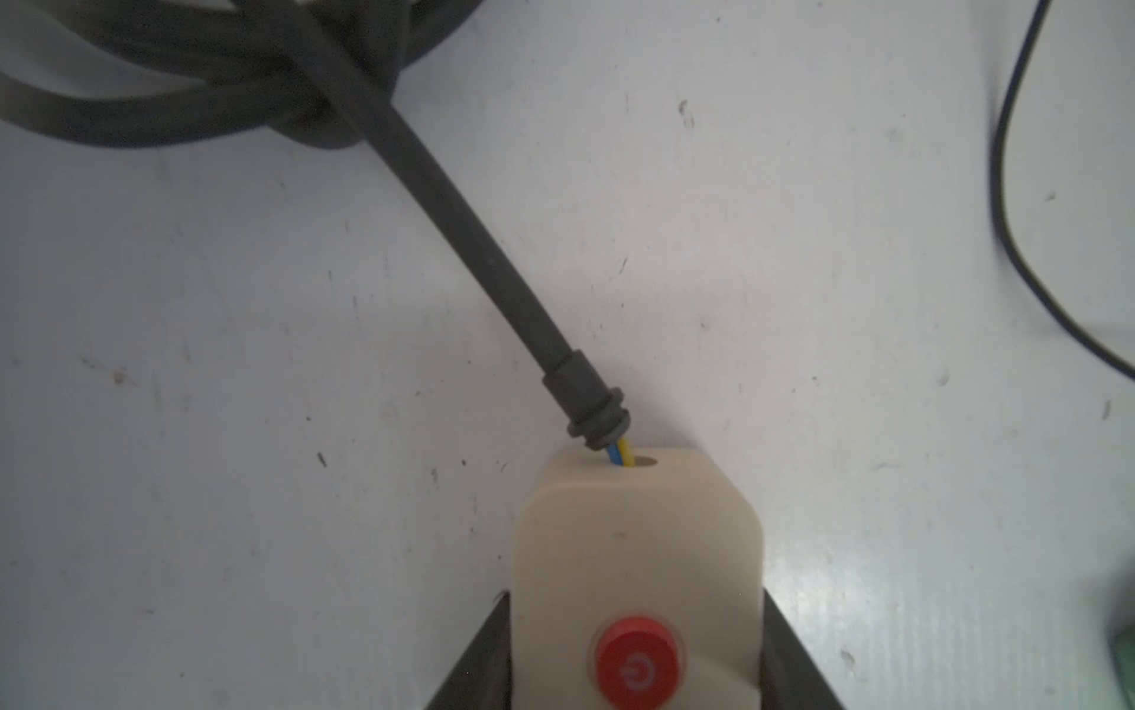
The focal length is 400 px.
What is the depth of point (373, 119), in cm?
7.0
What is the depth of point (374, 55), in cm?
7.5
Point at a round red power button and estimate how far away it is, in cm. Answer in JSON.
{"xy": [636, 652], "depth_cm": 6.6}
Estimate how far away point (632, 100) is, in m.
0.10
